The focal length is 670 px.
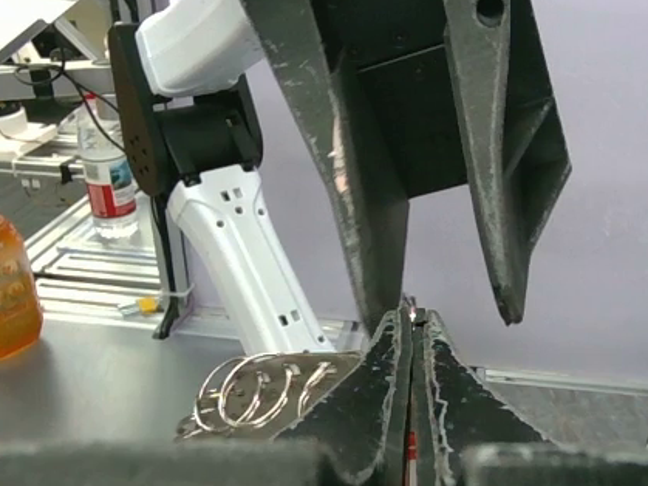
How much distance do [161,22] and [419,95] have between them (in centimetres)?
30.6

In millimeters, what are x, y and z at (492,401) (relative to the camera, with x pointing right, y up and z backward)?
(23, -22, -90)

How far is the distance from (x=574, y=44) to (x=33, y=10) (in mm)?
482

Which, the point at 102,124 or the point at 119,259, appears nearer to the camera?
the point at 102,124

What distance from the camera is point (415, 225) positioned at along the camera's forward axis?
0.769 m

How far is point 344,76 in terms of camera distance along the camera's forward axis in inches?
7.77

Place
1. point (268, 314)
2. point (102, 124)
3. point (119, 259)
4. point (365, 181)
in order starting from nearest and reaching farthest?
point (365, 181), point (268, 314), point (102, 124), point (119, 259)

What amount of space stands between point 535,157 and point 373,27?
0.065 meters

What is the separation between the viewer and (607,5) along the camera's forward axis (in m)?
0.616

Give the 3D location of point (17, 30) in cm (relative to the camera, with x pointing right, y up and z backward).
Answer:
(-22.9, 16.1, -54.5)

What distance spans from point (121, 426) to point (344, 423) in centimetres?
65.9

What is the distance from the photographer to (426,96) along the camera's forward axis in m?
0.214

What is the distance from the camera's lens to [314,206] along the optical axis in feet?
2.596

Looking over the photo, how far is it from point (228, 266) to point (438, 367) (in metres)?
0.413

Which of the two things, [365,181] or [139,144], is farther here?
[139,144]

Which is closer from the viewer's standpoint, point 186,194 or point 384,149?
point 384,149

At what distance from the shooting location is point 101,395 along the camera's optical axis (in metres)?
0.735

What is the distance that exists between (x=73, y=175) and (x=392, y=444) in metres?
1.274

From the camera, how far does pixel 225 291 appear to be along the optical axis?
515 millimetres

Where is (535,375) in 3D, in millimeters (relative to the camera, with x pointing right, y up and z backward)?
(253, -158, -769)

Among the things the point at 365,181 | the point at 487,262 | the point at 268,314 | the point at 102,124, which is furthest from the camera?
the point at 102,124

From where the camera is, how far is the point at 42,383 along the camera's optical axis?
755 mm

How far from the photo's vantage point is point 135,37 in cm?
50.0
